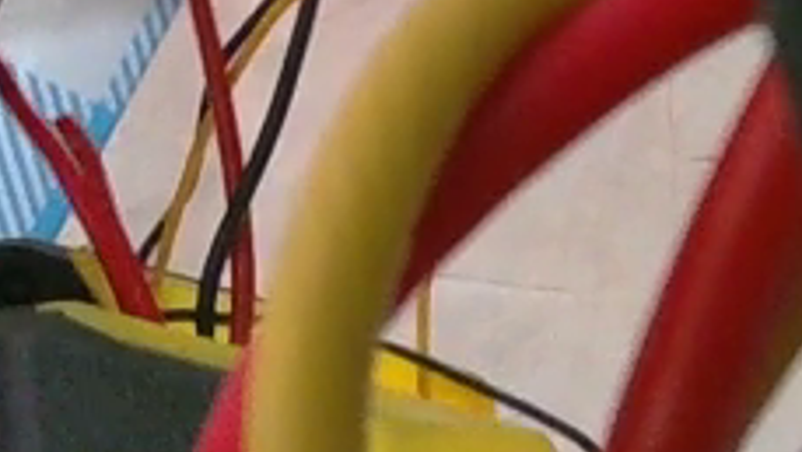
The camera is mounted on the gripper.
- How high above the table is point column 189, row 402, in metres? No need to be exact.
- Approximately 0.21m
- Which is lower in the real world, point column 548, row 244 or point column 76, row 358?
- Point column 548, row 244
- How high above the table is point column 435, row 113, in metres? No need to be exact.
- Approximately 0.26m
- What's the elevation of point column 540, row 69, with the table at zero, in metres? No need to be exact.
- Approximately 0.26m
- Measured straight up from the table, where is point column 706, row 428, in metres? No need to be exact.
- Approximately 0.25m
